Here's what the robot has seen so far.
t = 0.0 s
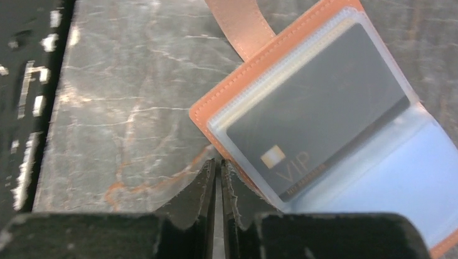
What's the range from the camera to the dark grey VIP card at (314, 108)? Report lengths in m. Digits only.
0.143
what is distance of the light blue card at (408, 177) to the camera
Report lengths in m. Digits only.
0.149
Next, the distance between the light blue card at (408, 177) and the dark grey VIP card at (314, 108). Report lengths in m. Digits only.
0.065
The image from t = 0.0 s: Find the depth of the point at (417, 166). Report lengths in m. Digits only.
0.149
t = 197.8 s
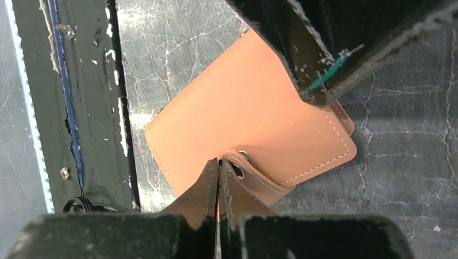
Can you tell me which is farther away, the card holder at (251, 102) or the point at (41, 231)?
card holder at (251, 102)
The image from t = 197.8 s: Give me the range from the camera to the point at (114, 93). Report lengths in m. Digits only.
0.207
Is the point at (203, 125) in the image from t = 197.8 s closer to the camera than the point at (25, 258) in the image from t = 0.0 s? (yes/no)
no
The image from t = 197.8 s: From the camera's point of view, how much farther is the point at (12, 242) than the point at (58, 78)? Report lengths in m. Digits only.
0.103
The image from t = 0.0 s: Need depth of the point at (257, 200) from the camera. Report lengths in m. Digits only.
0.089
